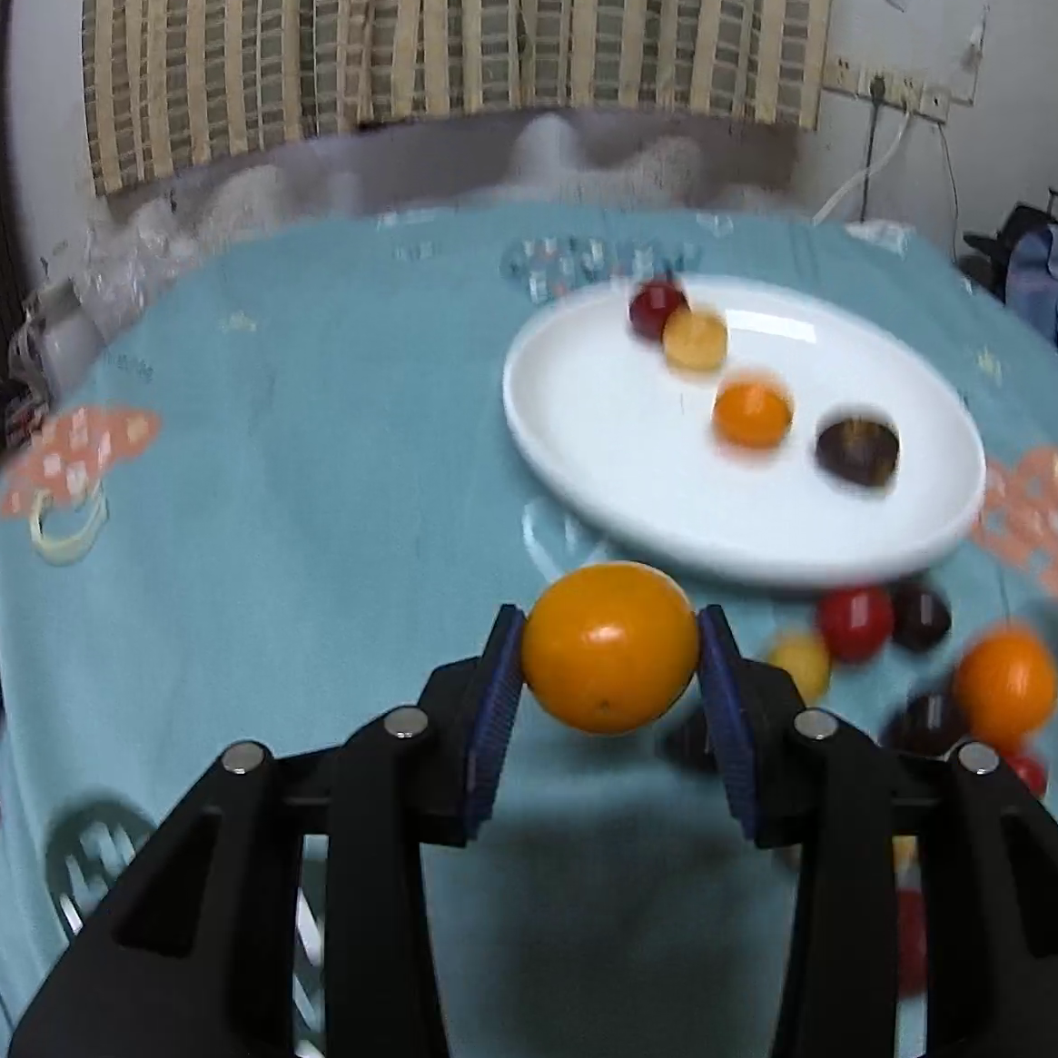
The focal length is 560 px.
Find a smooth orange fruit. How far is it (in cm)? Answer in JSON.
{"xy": [610, 638], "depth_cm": 9.8}
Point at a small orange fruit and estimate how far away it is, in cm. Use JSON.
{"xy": [752, 409], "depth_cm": 26.3}
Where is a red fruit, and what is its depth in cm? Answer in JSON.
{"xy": [853, 618], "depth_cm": 18.1}
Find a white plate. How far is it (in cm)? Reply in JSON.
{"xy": [616, 430], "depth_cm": 28.3}
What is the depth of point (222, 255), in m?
0.495
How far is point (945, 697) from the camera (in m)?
0.153
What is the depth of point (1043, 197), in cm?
99.3
